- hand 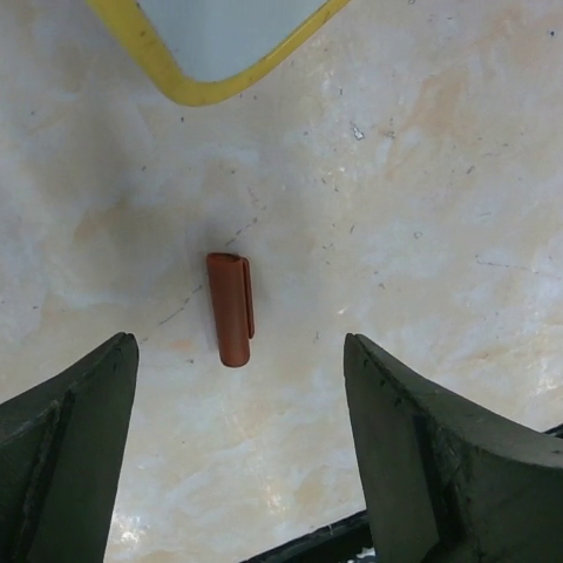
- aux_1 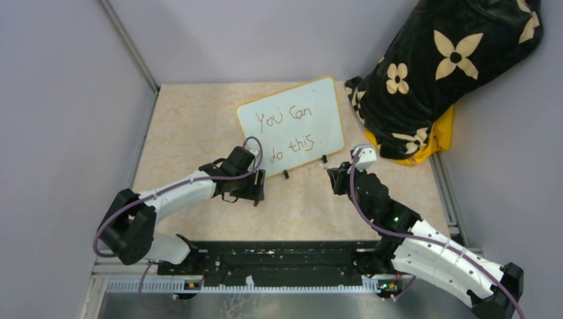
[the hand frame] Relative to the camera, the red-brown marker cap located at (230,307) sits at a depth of 17.0 centimetres.
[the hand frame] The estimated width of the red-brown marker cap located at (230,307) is 1.3 centimetres.
